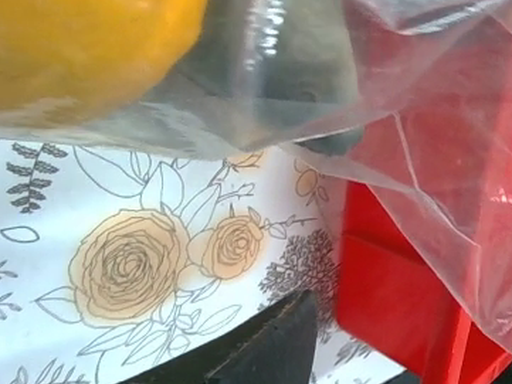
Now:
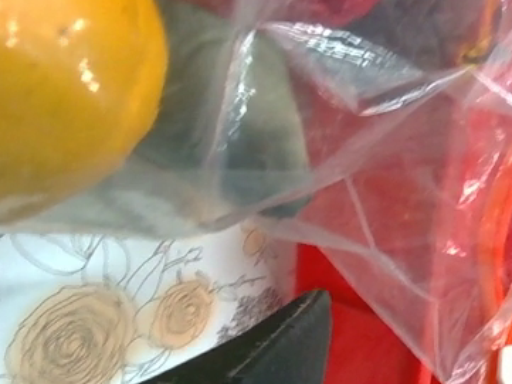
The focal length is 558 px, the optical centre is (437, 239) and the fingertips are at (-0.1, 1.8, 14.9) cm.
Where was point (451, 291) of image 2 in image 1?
[496, 237]
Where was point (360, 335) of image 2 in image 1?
[405, 283]
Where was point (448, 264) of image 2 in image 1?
[497, 210]
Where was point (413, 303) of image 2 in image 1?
[456, 248]
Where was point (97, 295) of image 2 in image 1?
[153, 220]
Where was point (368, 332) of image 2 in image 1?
[412, 280]
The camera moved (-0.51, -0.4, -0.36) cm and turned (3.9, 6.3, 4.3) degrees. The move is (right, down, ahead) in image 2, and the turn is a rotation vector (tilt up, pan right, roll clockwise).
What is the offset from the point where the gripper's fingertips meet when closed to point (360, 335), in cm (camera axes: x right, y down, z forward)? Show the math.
Match in image 1: (405, 283)
Lens distortion: small
With the camera's turn undone = (405, 283) rotated by (-3.9, -6.3, -4.3) degrees = (347, 327)
Disparity in x = 347 - 360 = -13 px
Pixels from centre = 347 - 437 = -90 px
Depth = (focal length * move right - pixels from centre * move ahead) / disparity = (558 * (-0.51) - (-90) * (-0.36)) / (-13) = (-284.58 - 32.4) / (-13) = -316.98 / (-13) = 24.4 cm
Right of the camera = (x - centre x) * depth / focal length = (360 - 437) * 24.4 / 558 = -3.4 cm
Down from the camera = (y - centre y) * depth / focal length = (335 - 239) * 24.4 / 558 = 4.2 cm
Offset = (right, down, depth) - fingertips = (-3.4, 4.2, 24.4) - (-0.1, 1.8, 14.9) = (-3.3, 2.4, 9.5) cm
If I closed now, would that point be between the fingertips? no
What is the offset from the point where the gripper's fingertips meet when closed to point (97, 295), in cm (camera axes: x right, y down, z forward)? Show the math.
Match in image 1: (153, 220)
Lens distortion: small, but the parallax is too slight for a reliable depth
Estimated depth ≈ 17.1 cm
Right of the camera = (x - centre x) * depth / focal length = (97 - 437) * 17.1 / 558 = -10.4 cm
Down from the camera = (y - centre y) * depth / focal length = (295 - 239) * 17.1 / 558 = 1.7 cm
Offset = (right, down, depth) - fingertips = (-10.4, 1.7, 17.1) - (-0.1, 1.8, 14.9) = (-10.3, -0.1, 2.2) cm
If I closed now, would that point be between the fingertips? no
